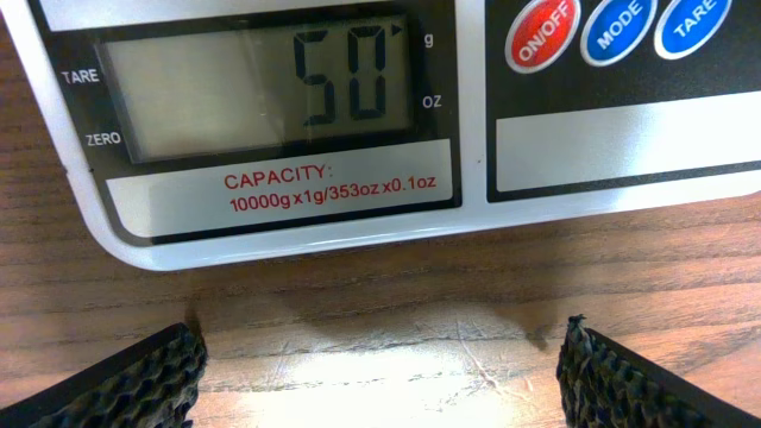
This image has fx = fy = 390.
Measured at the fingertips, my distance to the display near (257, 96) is 2.5 inches.
